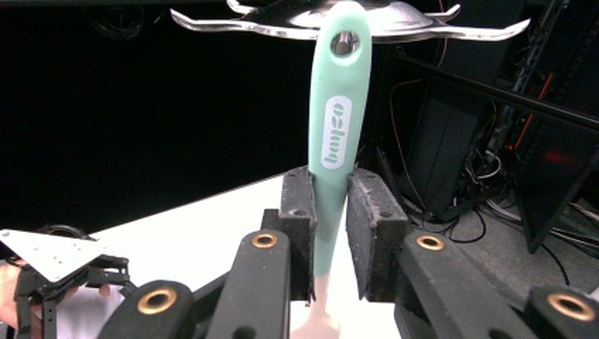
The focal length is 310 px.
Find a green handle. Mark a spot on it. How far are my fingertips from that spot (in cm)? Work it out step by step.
Where the fingertips would meet: at (323, 193), depth ≈ 11.2 cm
Green handle: at (339, 71), depth ≈ 8.1 cm
Forward = object depth - fingertip depth = 8.1 - 11.2 = -3.1 cm
Right of the fingertips ≈ 0.2 cm
Down from the fingertips ≈ -3.4 cm
Straight-line distance = sqrt(forward^2 + right^2 + down^2) = sqrt((-3.1)^2 + 0.2^2 + (-3.4)^2) = 4.6 cm
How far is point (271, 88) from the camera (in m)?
1.267
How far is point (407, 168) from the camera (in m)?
1.590
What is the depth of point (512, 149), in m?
1.591
